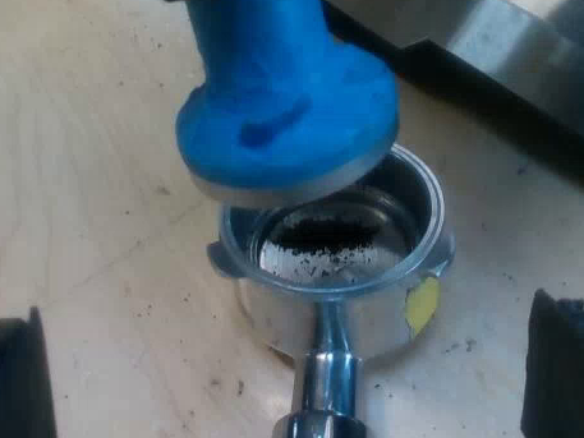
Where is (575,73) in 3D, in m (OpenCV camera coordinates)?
(0.082, -0.042, 0.227)

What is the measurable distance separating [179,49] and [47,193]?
8.1 centimetres

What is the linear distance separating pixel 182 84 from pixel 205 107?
12.8 centimetres

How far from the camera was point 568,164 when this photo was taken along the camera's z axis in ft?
0.852

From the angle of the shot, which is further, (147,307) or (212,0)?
(147,307)

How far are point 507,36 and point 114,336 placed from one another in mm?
148

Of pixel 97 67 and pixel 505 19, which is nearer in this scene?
pixel 505 19

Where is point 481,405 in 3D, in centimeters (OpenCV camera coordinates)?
(5.0, 5.0, 21.0)

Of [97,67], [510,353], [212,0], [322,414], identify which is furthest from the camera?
[97,67]

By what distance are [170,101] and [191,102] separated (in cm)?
11.5

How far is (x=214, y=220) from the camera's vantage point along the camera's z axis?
0.252 metres

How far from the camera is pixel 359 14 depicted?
282mm

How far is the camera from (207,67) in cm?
16.5

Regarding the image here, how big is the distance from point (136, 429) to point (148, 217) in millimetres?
72

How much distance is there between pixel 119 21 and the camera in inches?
12.51

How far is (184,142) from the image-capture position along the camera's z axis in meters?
0.172

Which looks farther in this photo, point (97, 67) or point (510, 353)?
point (97, 67)

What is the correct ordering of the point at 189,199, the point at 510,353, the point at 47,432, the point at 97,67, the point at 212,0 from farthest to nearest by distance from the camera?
the point at 97,67, the point at 189,199, the point at 510,353, the point at 212,0, the point at 47,432

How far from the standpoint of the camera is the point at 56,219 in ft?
0.839

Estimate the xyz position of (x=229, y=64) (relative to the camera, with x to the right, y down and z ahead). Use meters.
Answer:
(-0.013, -0.032, 0.159)

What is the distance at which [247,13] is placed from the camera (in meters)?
0.149

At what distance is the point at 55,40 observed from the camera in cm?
31.2

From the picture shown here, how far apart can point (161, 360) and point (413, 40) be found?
136 mm
